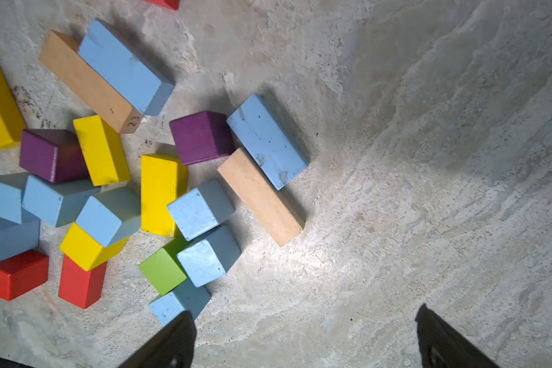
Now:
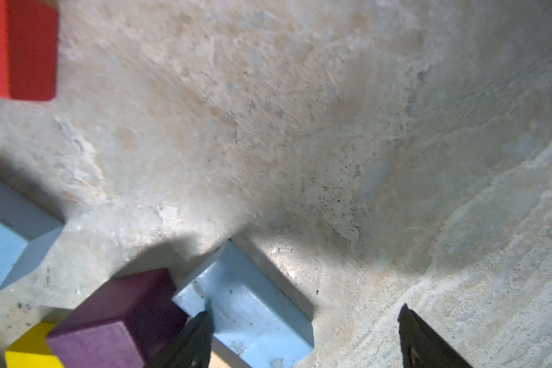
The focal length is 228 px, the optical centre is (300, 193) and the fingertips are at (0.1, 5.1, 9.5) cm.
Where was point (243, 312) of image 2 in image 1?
[265, 132]
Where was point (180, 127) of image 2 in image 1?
[238, 21]
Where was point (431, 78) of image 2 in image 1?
out of view
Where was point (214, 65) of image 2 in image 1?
out of view
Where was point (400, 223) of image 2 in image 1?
[370, 79]
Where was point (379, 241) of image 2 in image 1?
[356, 94]
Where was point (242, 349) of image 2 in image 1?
[263, 161]
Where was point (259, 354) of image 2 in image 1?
[273, 166]
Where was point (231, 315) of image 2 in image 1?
[258, 134]
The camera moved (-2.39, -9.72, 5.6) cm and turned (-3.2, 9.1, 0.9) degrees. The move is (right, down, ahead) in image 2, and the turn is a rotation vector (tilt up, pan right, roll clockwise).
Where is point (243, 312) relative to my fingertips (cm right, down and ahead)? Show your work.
Match in image 1: (265, 132)
Lens distortion: small
Corrected for the turn = (265, 132) rotated by (3.2, -9.1, -0.9) degrees = (225, 116)
Parallax in y = 116 − 312 = -196 px
Pixels from centre = 116 − 193 = -77 px
Depth = (focal length × move down − pixels from centre × move ahead) ÷ parallax = (228 × (-9.72) − (-77) × 5.6) ÷ (-196) = (-2216.16 − (-431.2)) ÷ (-196) = -1784.96 ÷ (-196) = 9.1 cm
Right of the camera ≈ -2.3 cm
Down from the camera ≈ 4.4 cm
Offset = (right, down, depth) − fingertips = (-2.3, 4.4, 9.1) − (0.1, 5.1, 9.5) = (-2.4, -0.7, -0.4) cm
Would the fingertips close on that exact spot? maybe
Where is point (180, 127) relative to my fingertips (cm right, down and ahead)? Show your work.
Match in image 1: (238, 21)
Lens distortion: small, but non-square pixels can throw off triangulation
Estimated depth ≈ 8.9 cm
Right of the camera ≈ -4.7 cm
Down from the camera ≈ -2.4 cm
Offset = (right, down, depth) − fingertips = (-4.7, -2.4, 8.9) − (0.1, 5.1, 9.5) = (-4.8, -7.5, -0.6) cm
Would the fingertips close on that exact spot? no
